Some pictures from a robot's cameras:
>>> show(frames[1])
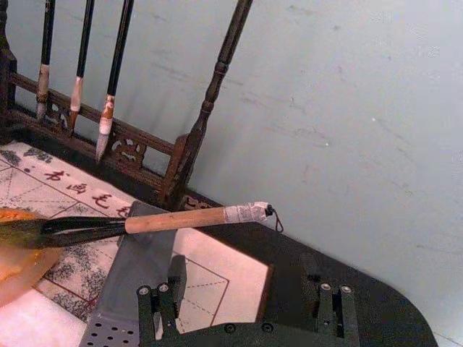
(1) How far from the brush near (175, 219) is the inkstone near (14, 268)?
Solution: I get 5.3 inches.
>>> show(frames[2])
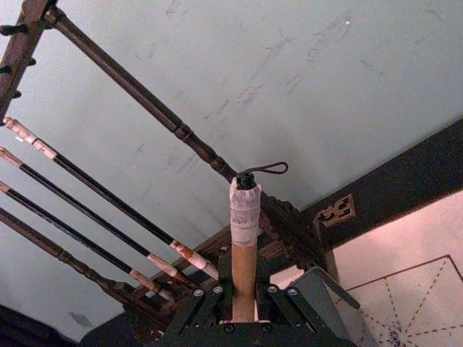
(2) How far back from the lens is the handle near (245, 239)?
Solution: That's 5.5 inches.
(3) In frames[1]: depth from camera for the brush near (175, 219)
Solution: Somewhere near 8.7 inches.
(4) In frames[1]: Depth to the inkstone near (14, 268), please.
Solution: Maybe 8.8 inches.
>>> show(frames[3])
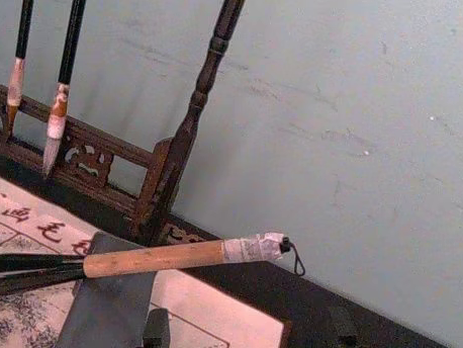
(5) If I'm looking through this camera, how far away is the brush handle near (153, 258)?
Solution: Depth: 8.6 inches.
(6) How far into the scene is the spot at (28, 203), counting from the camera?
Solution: Estimated at 14.9 inches.
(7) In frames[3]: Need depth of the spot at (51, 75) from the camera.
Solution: Its depth is about 18.0 inches.
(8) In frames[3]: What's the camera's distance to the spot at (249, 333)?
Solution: The depth is 13.0 inches.
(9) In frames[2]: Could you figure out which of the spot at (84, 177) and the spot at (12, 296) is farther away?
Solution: The spot at (12, 296), it's more distant.
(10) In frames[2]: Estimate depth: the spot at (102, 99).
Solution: Somewhere near 14.2 inches.
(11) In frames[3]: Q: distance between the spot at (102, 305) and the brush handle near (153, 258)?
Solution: About 1.6 inches apart.
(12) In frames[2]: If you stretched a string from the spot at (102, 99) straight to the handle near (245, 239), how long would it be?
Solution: I get 12.1 inches.
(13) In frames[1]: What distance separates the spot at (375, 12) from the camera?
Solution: It's about 12.5 inches away.
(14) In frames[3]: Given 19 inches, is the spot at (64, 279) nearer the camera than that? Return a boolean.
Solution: True
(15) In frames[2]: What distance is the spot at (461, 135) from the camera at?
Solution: Approximately 11.1 inches.
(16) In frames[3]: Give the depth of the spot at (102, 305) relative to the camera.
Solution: That's 8.7 inches.
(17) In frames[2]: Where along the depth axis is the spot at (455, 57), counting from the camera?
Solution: 10.6 inches or so.
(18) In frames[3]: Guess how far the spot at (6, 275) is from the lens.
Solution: Roughly 8.9 inches.
